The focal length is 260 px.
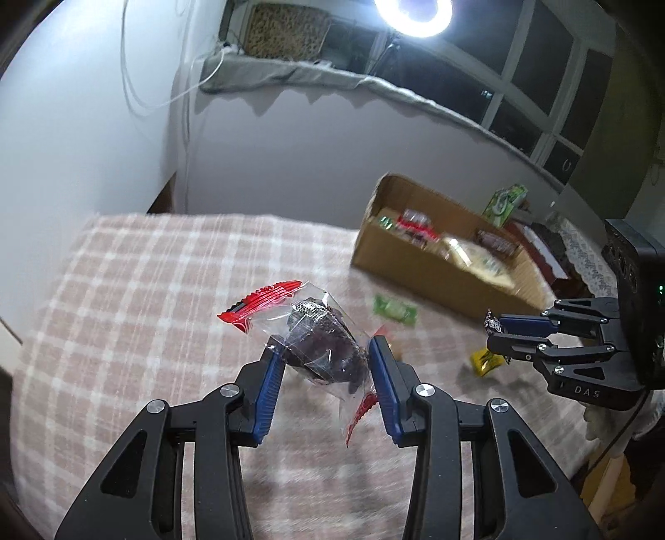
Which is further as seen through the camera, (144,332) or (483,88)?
(483,88)

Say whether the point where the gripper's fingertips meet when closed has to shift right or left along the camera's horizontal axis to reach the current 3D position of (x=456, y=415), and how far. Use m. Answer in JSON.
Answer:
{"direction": "right", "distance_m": 0.039}

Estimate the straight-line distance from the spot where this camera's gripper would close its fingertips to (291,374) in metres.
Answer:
0.075

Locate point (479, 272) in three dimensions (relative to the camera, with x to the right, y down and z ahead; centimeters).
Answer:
(18.9, -0.5, 28.0)

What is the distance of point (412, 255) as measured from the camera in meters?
0.246

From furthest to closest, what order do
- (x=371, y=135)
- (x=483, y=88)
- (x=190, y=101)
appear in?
(x=483, y=88) → (x=371, y=135) → (x=190, y=101)

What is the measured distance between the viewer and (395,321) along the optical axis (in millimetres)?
248

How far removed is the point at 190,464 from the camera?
0.116 meters

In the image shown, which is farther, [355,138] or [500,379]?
[355,138]

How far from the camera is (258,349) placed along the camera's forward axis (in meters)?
0.194

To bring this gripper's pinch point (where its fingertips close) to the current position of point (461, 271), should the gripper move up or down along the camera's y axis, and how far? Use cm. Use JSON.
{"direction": "up", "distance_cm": 3.9}

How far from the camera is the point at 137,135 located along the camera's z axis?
0.328 meters

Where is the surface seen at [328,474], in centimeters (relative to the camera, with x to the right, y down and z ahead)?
(0.1, 13.5, 13.6)

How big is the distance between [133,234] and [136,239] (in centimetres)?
1.3

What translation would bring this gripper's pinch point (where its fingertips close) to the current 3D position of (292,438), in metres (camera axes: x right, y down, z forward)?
(-0.024, 0.077, 0.020)

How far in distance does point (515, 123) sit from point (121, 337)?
223.6 centimetres

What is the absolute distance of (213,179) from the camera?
2.131ft

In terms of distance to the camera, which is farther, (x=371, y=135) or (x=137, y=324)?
(x=371, y=135)

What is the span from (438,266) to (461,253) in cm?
8.2

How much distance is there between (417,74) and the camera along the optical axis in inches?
41.03

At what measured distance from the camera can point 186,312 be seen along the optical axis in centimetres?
19.7

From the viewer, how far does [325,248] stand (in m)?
0.297

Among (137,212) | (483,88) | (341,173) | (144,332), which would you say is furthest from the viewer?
(483,88)

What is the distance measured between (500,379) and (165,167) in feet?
2.544

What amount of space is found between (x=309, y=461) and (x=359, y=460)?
1.42 inches

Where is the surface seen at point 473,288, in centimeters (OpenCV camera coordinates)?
(15.4, 1.2, 24.1)

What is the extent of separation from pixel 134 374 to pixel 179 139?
0.637 meters
